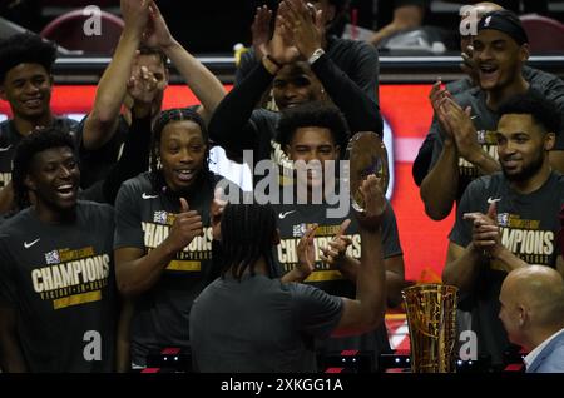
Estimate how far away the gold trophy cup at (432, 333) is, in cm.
864.9
